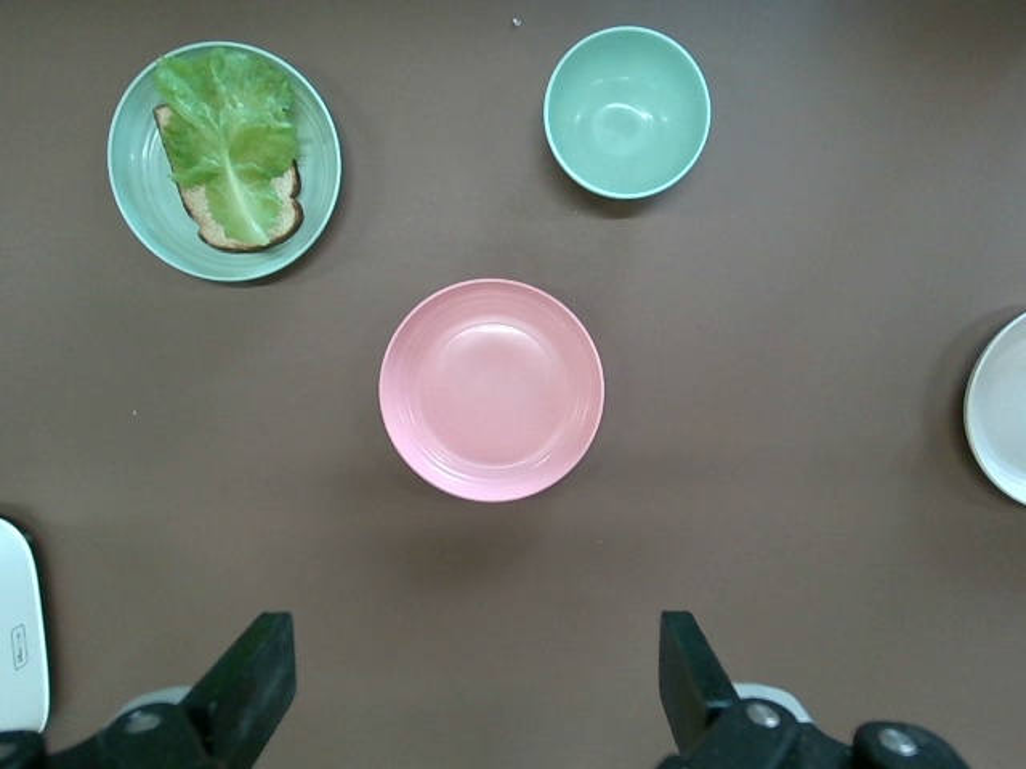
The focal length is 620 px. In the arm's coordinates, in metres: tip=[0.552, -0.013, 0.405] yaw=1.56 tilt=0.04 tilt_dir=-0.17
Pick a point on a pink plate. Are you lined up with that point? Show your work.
Pink plate: at (489, 391)
Going straight down, the gripper lands at: (510, 402)
Error right in the image ≈ -0.018 m
Error up in the image ≈ 0.010 m
Image right, in the arm's axes = (cos(yaw), sin(yaw)) = (cos(1.56), sin(1.56)) = (0.011, 1.000)
Image up, in the arm's axes = (-sin(yaw), cos(yaw)) = (-1.000, 0.011)
Move = error right × image right + error up × image up = -0.018 × (0.011, 1.000) + 0.010 × (-1.000, 0.011) = (-0.010, -0.018) m
Target = tip + move = (0.552, -0.013) + (-0.010, -0.018) = (0.542, -0.031) m
Length of the move = √((-0.010)² + (-0.018)²) = 0.021 m
Lined up (within 0.02 m)? 0.021 ≥ 0.02, so no
